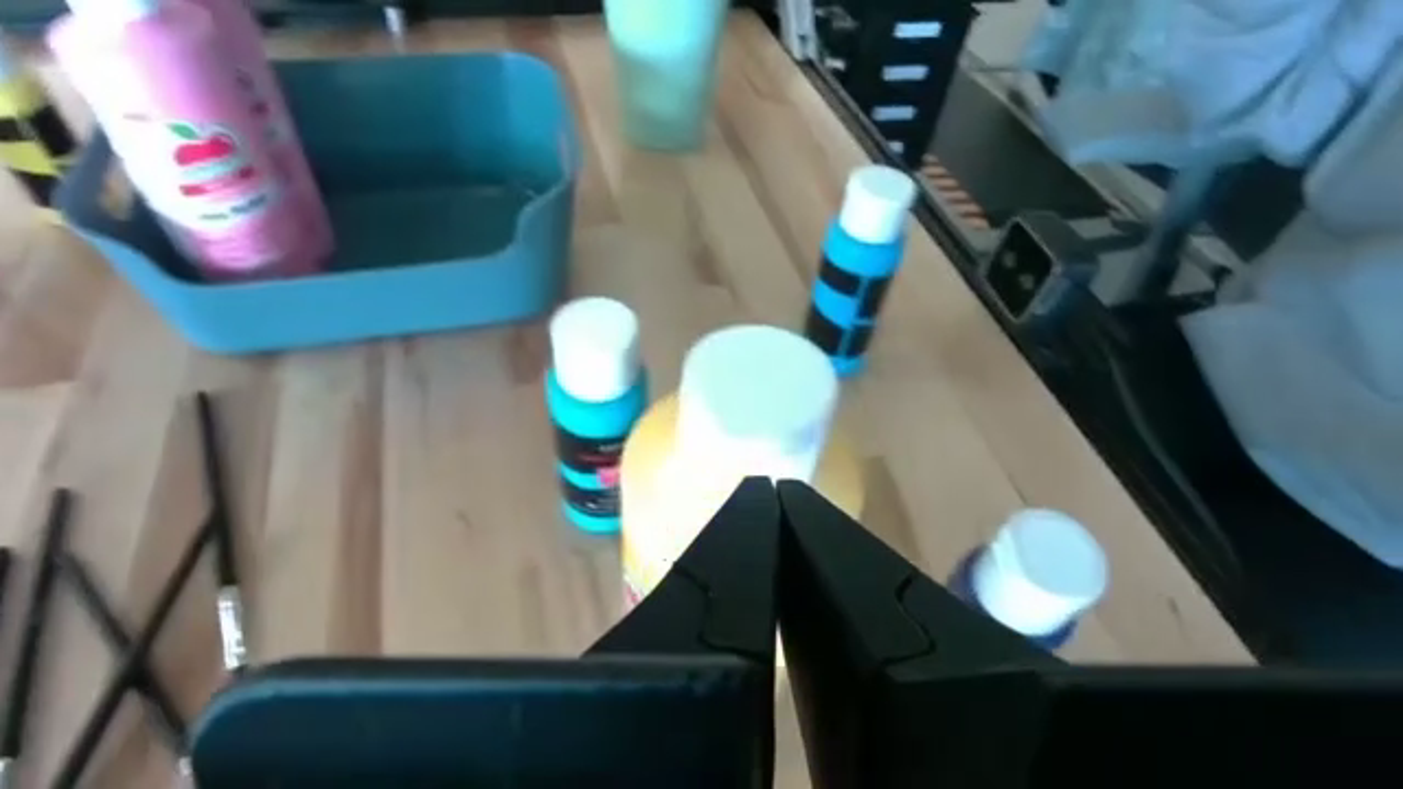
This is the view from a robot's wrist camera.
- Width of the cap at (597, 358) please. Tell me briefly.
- Around 27 millimeters, I'd say.
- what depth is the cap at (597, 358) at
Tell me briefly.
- About 217 millimeters.
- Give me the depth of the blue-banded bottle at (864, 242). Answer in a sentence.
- I'd estimate 296 millimeters.
